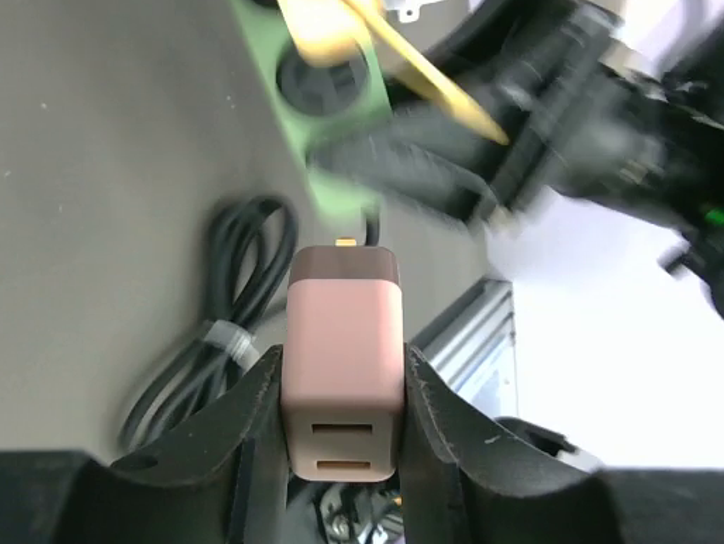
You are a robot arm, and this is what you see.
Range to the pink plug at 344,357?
About 11.1 cm
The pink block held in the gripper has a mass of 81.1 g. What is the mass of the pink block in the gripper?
81.1 g
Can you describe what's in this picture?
A dark gripper holds a pink block with a brown end above a grey surface, where there is a bundled black cable and a green strip with round black parts, while another dark robotic arm reaches in near something yellow.
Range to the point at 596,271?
About 65.1 cm
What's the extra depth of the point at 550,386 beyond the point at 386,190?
About 50.3 cm
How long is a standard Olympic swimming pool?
50 metres
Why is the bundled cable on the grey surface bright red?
The bundled cable is black, not red.
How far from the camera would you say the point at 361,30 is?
About 21.4 cm
